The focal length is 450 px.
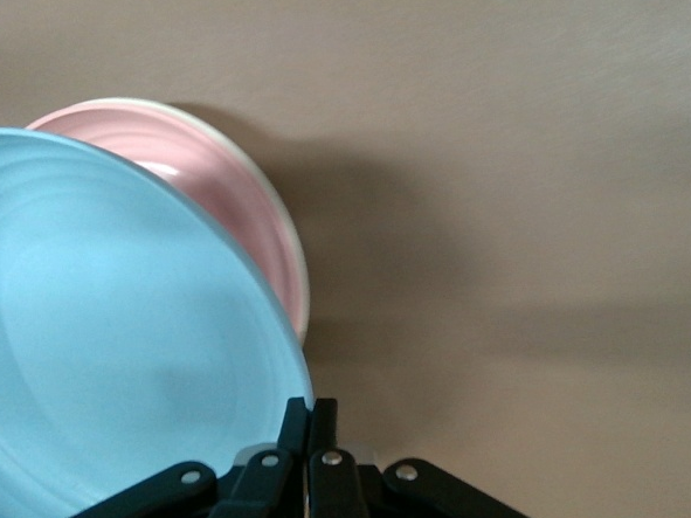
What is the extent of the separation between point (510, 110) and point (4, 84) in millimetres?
289

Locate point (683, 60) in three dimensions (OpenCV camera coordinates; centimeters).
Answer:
(14.4, -8.5, 19.2)

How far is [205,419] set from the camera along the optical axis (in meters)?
0.186

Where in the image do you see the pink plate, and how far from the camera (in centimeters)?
(218, 184), 23.2 centimeters

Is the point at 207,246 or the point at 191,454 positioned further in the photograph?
the point at 191,454

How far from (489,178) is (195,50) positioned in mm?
166

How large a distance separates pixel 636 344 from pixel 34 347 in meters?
0.286

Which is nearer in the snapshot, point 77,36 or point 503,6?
point 503,6

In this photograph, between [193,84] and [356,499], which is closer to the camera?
[356,499]

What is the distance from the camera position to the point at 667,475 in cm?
24.7

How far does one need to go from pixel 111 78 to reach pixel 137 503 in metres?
0.233

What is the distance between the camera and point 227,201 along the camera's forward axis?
0.234 meters

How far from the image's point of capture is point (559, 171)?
215 mm

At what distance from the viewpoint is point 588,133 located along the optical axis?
0.208m

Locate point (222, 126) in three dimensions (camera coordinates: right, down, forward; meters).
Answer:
(-0.067, -0.072, 0.244)

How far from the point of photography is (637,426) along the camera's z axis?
0.242 metres

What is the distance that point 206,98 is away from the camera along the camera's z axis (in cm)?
24.2

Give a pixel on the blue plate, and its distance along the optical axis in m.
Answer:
(119, 337), 0.183 m

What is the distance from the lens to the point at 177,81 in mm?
242
